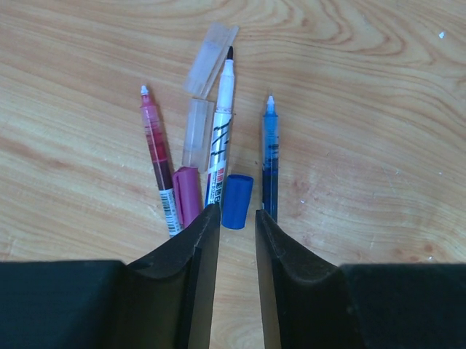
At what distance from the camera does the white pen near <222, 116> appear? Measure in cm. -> 16.2 cm
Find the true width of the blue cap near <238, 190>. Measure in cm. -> 1.5 cm
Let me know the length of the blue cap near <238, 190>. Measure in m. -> 0.033 m
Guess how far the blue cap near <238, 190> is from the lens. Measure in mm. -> 168 mm
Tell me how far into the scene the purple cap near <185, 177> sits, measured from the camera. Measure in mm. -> 171 mm
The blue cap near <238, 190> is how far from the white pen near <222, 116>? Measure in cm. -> 4.4 cm
